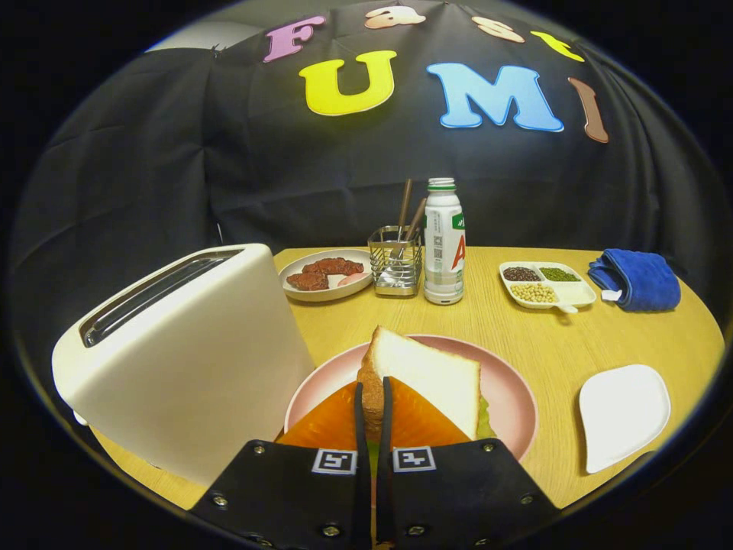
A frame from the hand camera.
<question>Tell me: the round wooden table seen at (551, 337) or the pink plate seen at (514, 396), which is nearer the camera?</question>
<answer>Of the round wooden table seen at (551, 337) and the pink plate seen at (514, 396), the camera is closer to the pink plate.</answer>
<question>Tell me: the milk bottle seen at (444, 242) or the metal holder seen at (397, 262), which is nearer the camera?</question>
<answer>Of the milk bottle seen at (444, 242) and the metal holder seen at (397, 262), the camera is closer to the milk bottle.</answer>
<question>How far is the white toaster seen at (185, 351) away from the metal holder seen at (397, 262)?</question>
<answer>The distance of the white toaster seen at (185, 351) from the metal holder seen at (397, 262) is about 34.5 cm.</answer>
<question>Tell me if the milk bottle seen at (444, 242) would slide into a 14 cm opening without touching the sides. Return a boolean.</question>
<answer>true</answer>
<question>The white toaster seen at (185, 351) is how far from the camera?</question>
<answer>The white toaster seen at (185, 351) lies at roughly 11.3 cm from the camera.</answer>
